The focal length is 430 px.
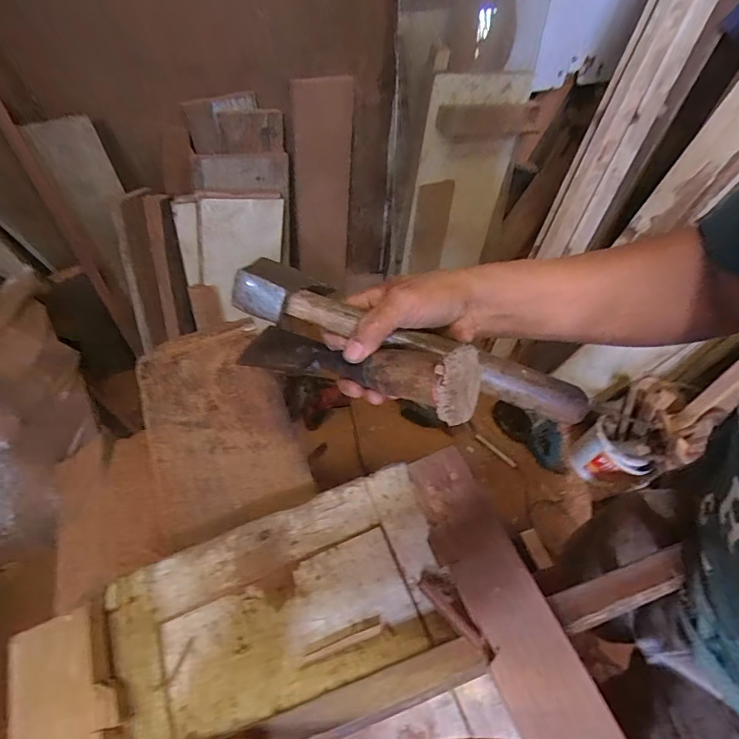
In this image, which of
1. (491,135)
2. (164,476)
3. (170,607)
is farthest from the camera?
(491,135)

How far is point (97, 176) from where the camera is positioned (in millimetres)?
1070

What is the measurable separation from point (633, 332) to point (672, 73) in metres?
1.190

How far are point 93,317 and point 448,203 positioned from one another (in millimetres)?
1134

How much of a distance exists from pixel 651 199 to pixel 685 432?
0.674 meters

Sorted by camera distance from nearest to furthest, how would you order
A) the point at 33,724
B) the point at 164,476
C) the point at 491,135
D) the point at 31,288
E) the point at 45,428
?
1. the point at 33,724
2. the point at 164,476
3. the point at 45,428
4. the point at 31,288
5. the point at 491,135

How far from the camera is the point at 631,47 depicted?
108.3 cm

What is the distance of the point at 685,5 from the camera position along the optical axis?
3.344ft

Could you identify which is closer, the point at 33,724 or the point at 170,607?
the point at 33,724

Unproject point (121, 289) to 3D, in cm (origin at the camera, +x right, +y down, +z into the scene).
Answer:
(-68.8, -22.2, 118.4)

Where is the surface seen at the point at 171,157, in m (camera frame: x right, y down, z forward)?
(-0.498, -0.533, 1.077)

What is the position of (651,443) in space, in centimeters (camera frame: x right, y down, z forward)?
(81.3, 21.3, 123.4)

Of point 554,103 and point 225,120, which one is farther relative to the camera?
point 554,103

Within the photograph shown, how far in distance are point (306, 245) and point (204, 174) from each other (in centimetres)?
60.2

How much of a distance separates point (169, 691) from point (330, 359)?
38.3 cm

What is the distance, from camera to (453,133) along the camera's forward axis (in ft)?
4.180

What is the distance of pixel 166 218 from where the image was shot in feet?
3.749

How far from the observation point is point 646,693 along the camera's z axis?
762 mm

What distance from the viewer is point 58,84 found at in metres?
0.978

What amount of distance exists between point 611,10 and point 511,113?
1.213 feet

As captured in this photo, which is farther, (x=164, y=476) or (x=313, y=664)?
(x=164, y=476)

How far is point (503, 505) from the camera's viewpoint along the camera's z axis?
1.411 meters

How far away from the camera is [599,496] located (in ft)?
4.476
